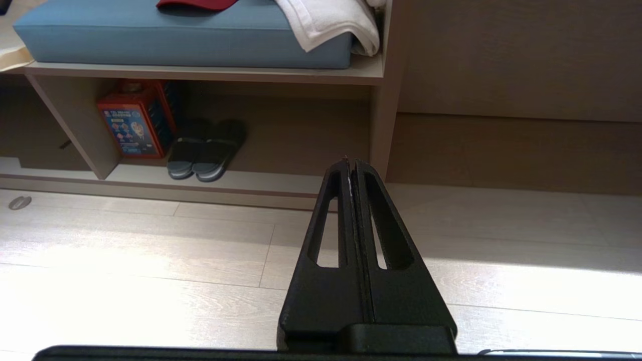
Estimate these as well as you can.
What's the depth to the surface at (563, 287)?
Approximately 78.4 cm

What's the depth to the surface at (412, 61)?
Approximately 114.0 cm

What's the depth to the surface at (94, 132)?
Approximately 91.8 cm

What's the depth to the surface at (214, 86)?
Approximately 126.8 cm

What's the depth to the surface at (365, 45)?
Approximately 66.9 cm

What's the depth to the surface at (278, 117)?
Approximately 117.4 cm

